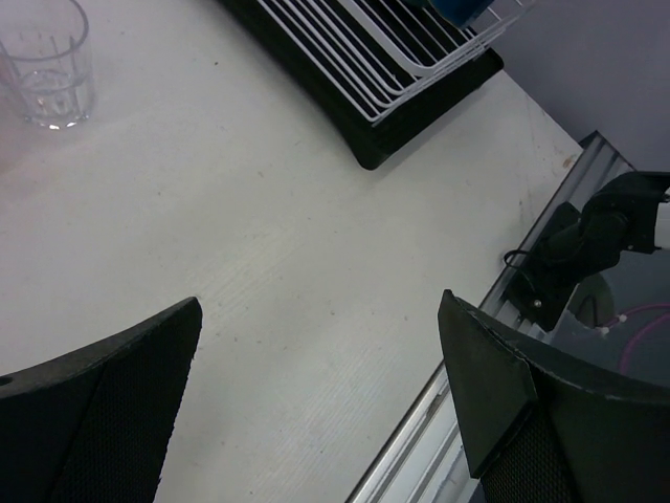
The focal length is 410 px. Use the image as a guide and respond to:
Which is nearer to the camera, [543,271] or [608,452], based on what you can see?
[608,452]

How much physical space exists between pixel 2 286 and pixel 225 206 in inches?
7.31

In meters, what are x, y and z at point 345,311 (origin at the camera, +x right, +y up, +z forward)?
(0.004, -0.056, 0.404)

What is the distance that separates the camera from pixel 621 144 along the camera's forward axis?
26.27 inches

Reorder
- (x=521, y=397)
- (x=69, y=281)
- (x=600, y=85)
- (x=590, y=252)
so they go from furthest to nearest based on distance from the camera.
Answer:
(x=600, y=85)
(x=590, y=252)
(x=69, y=281)
(x=521, y=397)

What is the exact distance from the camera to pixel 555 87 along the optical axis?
0.677 m

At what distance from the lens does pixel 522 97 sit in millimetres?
653

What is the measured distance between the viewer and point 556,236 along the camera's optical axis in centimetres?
48.5

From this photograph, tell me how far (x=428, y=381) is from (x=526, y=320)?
15.4cm

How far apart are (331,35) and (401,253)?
267mm

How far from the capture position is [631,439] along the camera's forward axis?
61 millimetres

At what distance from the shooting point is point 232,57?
0.470 metres

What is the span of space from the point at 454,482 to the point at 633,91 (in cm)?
61.8

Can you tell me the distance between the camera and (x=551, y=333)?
0.483m

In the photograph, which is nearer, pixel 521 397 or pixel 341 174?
pixel 521 397

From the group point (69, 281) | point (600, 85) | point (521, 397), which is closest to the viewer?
point (521, 397)

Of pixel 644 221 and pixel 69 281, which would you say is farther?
pixel 644 221

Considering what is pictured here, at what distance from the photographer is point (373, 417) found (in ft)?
1.230

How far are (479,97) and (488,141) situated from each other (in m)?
0.080

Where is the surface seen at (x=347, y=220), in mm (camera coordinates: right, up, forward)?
(6, 37, 443)

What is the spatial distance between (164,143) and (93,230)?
0.110 m

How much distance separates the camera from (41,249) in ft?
1.073

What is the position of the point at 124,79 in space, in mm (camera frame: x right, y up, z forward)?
(-220, 178, 409)
